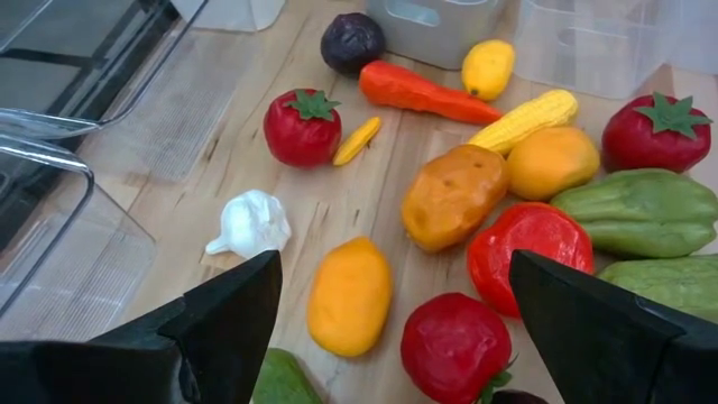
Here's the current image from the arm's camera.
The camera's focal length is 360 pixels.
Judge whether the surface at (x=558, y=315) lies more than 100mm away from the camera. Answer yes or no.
no
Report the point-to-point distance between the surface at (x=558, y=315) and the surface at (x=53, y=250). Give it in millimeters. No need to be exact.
261
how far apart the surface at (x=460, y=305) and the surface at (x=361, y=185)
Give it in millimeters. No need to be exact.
147
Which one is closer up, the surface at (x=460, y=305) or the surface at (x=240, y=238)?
surface at (x=460, y=305)
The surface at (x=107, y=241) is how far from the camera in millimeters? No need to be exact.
324
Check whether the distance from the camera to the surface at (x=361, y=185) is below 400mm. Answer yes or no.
yes
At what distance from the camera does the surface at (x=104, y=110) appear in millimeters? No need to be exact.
397
